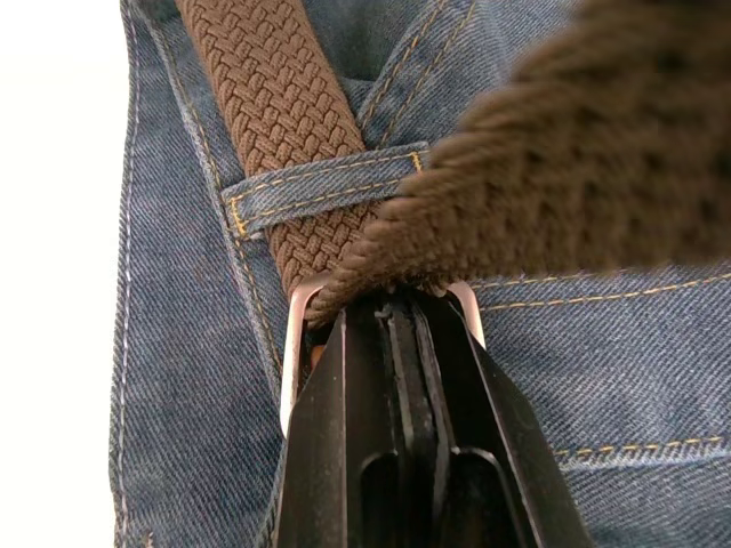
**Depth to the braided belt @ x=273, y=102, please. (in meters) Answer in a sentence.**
From the viewpoint of this photo, the braided belt @ x=273, y=102 is 0.119 m away.

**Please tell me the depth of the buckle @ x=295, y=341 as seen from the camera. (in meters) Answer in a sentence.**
Measured from the camera, the buckle @ x=295, y=341 is 0.091 m away.

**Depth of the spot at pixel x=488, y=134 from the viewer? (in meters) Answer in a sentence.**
The camera sees the spot at pixel x=488, y=134 at a depth of 0.061 m.

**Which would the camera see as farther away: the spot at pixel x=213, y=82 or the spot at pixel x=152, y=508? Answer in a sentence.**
In this photo, of the spot at pixel x=213, y=82 and the spot at pixel x=152, y=508, the more distant one is the spot at pixel x=213, y=82.

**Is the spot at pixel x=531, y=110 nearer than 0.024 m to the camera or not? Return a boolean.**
False

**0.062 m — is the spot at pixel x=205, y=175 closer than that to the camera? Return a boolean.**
False

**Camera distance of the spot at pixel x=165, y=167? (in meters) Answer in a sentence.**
The spot at pixel x=165, y=167 is at a depth of 0.134 m.

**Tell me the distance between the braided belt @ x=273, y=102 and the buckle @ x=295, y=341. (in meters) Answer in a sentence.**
In the real scene, the braided belt @ x=273, y=102 and the buckle @ x=295, y=341 are separated by 0.065 m, point to point.

